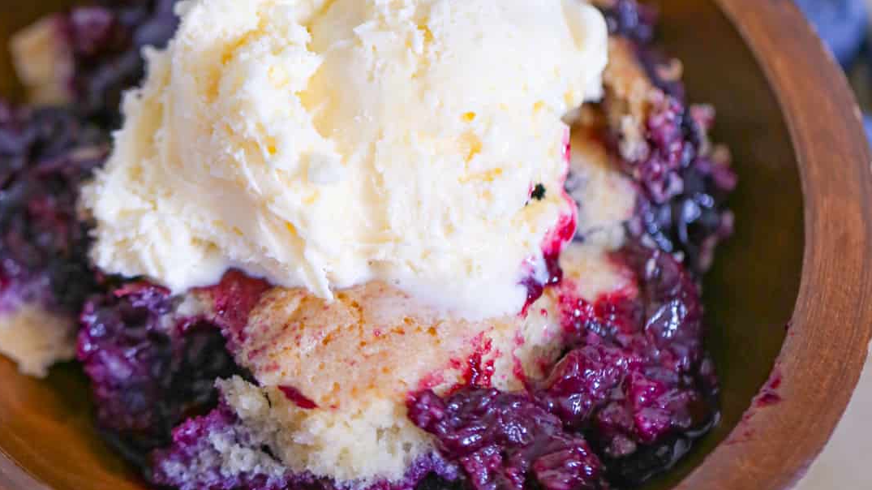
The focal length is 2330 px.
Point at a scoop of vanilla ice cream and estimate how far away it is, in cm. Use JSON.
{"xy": [356, 118], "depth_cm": 32.9}
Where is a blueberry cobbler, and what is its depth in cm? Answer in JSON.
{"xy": [358, 228], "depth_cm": 33.0}
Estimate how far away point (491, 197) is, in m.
0.330
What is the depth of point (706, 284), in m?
0.356
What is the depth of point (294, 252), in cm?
33.0
